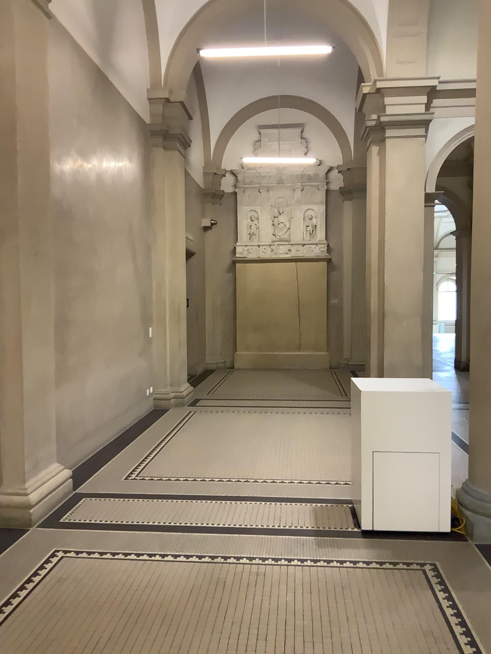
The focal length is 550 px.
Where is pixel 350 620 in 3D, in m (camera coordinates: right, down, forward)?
(0.53, 1.51, 2.74)

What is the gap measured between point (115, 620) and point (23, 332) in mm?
2124

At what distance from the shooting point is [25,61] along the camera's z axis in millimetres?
4066

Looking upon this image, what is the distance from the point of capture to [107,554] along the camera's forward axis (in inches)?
137

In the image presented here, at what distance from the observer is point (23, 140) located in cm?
398

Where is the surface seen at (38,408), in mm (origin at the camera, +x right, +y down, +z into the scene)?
(-1584, 684, 4191)

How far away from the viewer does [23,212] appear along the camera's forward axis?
13.0 feet

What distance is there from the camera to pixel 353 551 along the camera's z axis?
137 inches

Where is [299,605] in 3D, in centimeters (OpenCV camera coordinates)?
(29, 150, 287)

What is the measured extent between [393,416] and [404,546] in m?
0.84

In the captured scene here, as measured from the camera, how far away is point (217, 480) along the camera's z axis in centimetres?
484

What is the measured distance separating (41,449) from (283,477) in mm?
2072

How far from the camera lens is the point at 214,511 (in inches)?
165

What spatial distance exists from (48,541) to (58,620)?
97 cm

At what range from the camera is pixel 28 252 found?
3.99 m

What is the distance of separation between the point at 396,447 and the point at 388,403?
302 millimetres

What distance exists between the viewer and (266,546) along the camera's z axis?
11.7ft

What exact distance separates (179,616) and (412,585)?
131cm
